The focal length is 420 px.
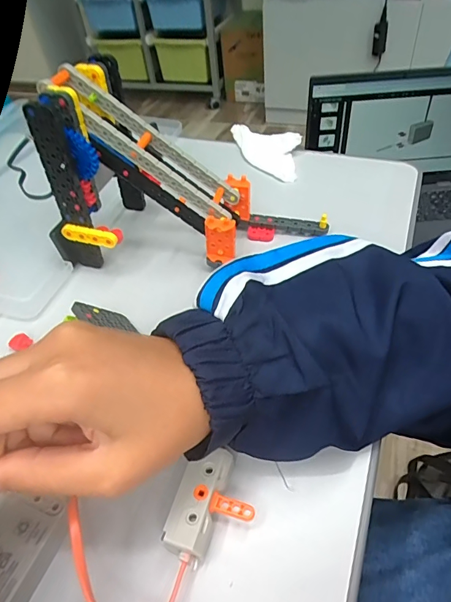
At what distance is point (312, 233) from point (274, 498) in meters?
0.241

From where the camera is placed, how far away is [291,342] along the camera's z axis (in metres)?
0.202

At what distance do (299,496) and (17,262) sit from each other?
12.85 inches

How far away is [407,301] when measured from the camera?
0.787ft

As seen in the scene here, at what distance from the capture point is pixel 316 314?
22.3 centimetres

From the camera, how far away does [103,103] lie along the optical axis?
33.9 cm

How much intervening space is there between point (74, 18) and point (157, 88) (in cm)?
54.0

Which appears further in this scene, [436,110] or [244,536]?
[436,110]

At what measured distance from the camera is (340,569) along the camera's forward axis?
21.6 centimetres

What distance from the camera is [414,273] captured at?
0.249 m

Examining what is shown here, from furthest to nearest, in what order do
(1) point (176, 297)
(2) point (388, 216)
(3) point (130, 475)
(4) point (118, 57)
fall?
(4) point (118, 57) → (2) point (388, 216) → (1) point (176, 297) → (3) point (130, 475)

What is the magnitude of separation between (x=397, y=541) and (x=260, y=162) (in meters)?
0.407

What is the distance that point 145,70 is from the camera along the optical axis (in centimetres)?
209.6

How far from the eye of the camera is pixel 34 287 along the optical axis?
0.376 metres

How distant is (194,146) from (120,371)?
0.437 meters

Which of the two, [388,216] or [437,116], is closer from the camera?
[388,216]

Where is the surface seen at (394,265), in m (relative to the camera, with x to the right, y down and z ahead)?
(0.103, -0.022, 0.255)

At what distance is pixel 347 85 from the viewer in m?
0.758

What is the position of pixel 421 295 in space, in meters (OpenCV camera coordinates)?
(0.114, -0.003, 0.241)

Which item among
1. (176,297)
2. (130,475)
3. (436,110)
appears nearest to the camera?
(130,475)

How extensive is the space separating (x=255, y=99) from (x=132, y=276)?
2003mm

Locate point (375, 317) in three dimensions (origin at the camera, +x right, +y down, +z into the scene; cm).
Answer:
(8.4, 0.9, 23.2)
